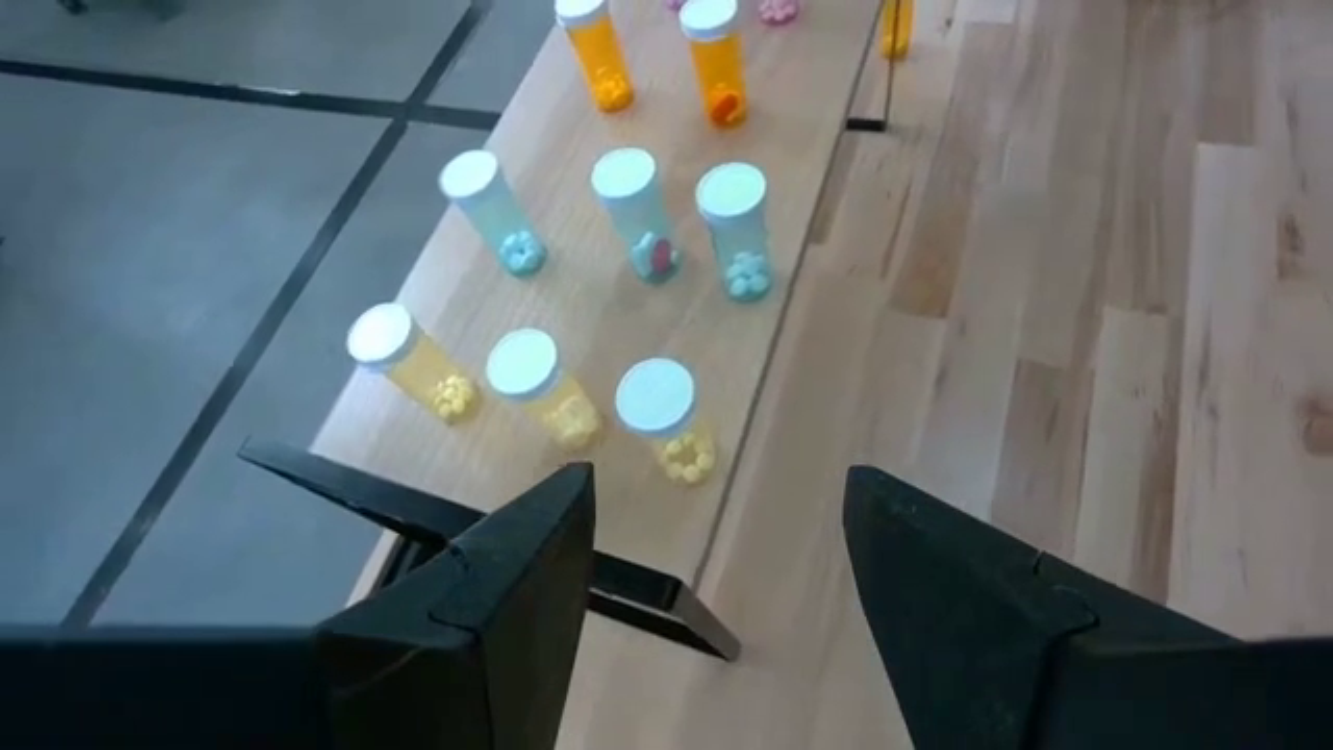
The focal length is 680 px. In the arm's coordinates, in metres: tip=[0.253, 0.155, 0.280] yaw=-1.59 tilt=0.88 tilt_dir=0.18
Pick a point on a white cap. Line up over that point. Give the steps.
White cap: pixel (655, 392)
Spot straight below the gripper: (819, 680)
Gap right in the image ≈ -0.036 m
Gap up in the image ≈ 0.068 m
Image right, in the arm's axes = (cos(yaw), sin(yaw)) = (cos(-1.59), sin(-1.59)) = (-0.019, -1.000)
Image up, in the arm's axes = (-sin(yaw), cos(yaw)) = (1.000, -0.019)
Move = gap right · image right + gap up · image up = -0.036 · (-0.019, -1.000) + 0.068 · (1.000, -0.019) = (0.069, 0.035) m
Target = tip + move = (0.253, 0.155) + (0.069, 0.035) = (0.322, 0.190) m
Distance to move = √(0.069² + 0.035²) = 0.077 m
Lined up before the move (within 0.02 m)? 0.077 ≥ 0.02, so no
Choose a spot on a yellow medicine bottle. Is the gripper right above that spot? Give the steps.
Yellow medicine bottle: pixel (390, 346)
Spot straight below the gripper: (819, 680)
Gap right in the image ≈ -0.140 m
Gap up in the image ≈ 0.099 m
Image right, in the arm's axes = (cos(yaw), sin(yaw)) = (cos(-1.59), sin(-1.59)) = (-0.019, -1.000)
Image up, in the arm's axes = (-sin(yaw), cos(yaw)) = (1.000, -0.019)
Move = gap right · image right + gap up · image up = -0.140 · (-0.019, -1.000) + 0.099 · (1.000, -0.019) = (0.102, 0.138) m
Target = tip + move = (0.253, 0.155) + (0.102, 0.138) = (0.355, 0.293) m
Distance to move = √(0.102² + 0.138²) = 0.172 m
Lined up (within 0.02 m)? 0.172 ≥ 0.02, so no
